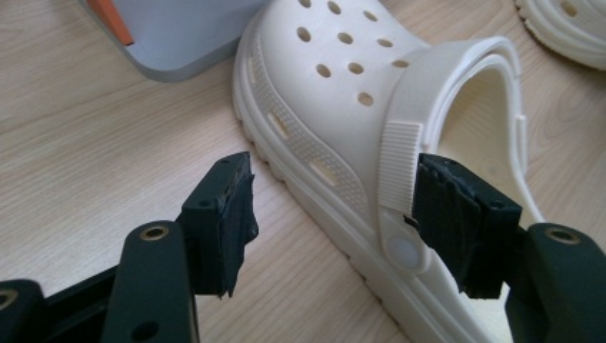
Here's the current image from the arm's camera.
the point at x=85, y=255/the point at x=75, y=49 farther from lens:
the point at x=75, y=49
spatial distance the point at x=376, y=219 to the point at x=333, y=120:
0.05 m
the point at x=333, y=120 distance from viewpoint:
0.15 m
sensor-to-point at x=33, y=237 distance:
0.15 m
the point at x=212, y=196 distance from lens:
0.08 m
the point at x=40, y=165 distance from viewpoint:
0.17 m
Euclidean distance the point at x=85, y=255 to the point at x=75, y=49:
0.13 m
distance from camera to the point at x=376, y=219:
0.15 m
